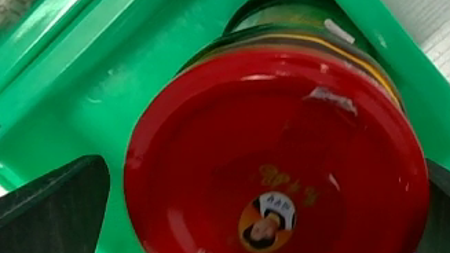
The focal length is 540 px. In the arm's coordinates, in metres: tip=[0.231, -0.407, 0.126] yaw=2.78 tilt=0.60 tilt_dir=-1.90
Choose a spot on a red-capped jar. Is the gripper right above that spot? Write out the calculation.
Red-capped jar: at (274, 201)
Where the gripper would land: (255, 167)
Gap right in the picture ~ 0.007 m
Gap up in the picture ~ 0.008 m (measured in the arm's xy plane; from this camera angle, the point appears below the landing spot)
Picture right, in the arm's axes = (cos(yaw), sin(yaw)) = (cos(2.78), sin(2.78)) = (-0.935, 0.354)
Picture up, in the arm's axes = (-sin(yaw), cos(yaw)) = (-0.354, -0.935)
Move = gap right * picture right + gap up * picture up = 0.007 * (-0.935, 0.354) + 0.008 * (-0.354, -0.935) = (-0.009, -0.005) m
Target = tip + move = (0.231, -0.407) + (-0.009, -0.005) = (0.222, -0.412) m
Distance to move = sqrt((-0.009)**2 + (-0.005)**2) = 0.010 m
Lined up (within 0.02 m)? 0.010 < 0.02, so yes
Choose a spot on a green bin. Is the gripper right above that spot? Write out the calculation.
Green bin: at (446, 131)
Where the gripper would land: (255, 167)
Gap right in the picture ~ 0.058 m
Gap up in the picture ~ 0.004 m
Picture right, in the arm's axes = (cos(yaw), sin(yaw)) = (cos(2.78), sin(2.78)) = (-0.935, 0.354)
Picture up, in the arm's axes = (-sin(yaw), cos(yaw)) = (-0.354, -0.935)
Move = gap right * picture right + gap up * picture up = 0.058 * (-0.935, 0.354) + 0.004 * (-0.354, -0.935) = (-0.056, 0.017) m
Target = tip + move = (0.231, -0.407) + (-0.056, 0.017) = (0.175, -0.390) m
Distance to move = sqrt((-0.056)**2 + 0.017**2) = 0.059 m
Lined up (within 0.02 m)? 0.059 >= 0.02, so no
